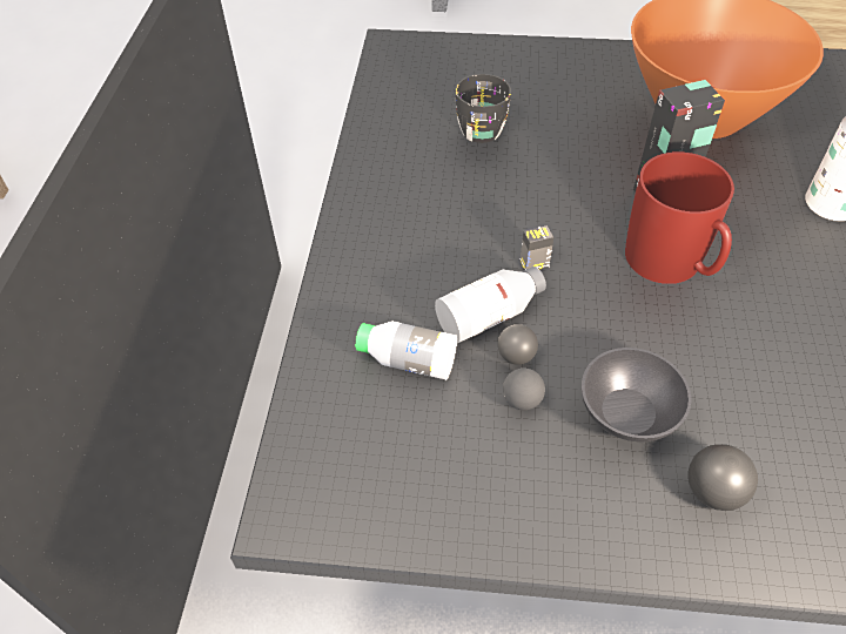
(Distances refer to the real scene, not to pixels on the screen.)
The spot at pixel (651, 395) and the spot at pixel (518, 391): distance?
~143 millimeters.
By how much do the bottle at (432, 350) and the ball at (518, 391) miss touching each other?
~60 millimeters.
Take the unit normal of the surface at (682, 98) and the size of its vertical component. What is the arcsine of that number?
~90°.
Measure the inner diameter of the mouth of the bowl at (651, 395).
~100 millimeters.
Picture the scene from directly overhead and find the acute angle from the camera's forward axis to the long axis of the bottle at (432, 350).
~73°.
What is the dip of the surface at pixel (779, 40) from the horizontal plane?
~64°.
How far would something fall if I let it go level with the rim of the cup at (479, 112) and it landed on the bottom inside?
~63 millimeters.
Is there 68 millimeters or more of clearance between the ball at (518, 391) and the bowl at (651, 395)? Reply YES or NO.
NO.
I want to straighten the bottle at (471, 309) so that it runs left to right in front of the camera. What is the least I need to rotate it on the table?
~30°.
